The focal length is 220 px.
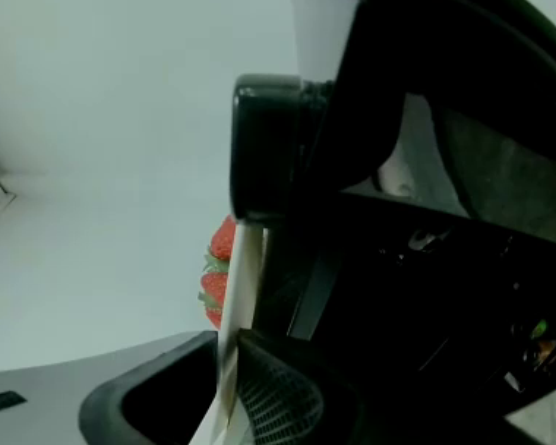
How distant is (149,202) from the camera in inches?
34.56

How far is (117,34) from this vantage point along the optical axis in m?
0.406

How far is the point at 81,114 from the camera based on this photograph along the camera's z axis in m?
0.570

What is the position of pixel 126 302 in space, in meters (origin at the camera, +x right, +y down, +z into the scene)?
(-0.529, 0.292, 0.643)

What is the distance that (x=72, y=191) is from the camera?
0.827 meters

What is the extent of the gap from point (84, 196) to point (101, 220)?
204mm

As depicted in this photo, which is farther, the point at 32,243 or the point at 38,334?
the point at 32,243

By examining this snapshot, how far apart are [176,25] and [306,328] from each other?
0.705 metres

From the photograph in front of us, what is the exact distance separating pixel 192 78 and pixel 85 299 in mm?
864

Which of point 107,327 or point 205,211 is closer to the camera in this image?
point 107,327

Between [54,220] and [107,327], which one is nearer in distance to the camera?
[107,327]

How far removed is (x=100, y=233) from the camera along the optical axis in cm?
78.6

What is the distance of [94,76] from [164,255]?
0.703 meters

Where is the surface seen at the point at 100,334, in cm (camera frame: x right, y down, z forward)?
(-58.7, 39.3, 55.0)

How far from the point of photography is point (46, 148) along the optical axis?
0.650 metres

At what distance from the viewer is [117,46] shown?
1.414 ft

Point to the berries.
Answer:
[221,267]

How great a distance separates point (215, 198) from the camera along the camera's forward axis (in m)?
0.862
